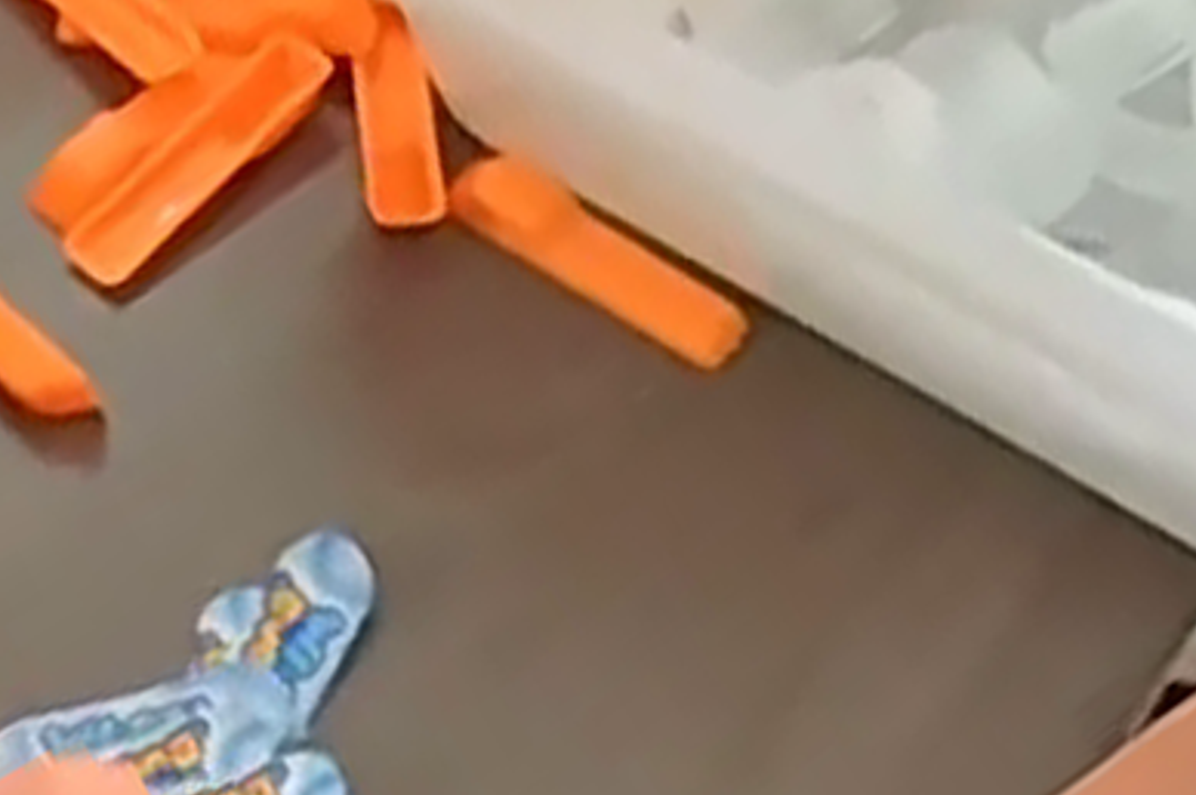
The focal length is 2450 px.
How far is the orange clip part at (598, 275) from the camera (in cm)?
46.2
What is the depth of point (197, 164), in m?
0.46
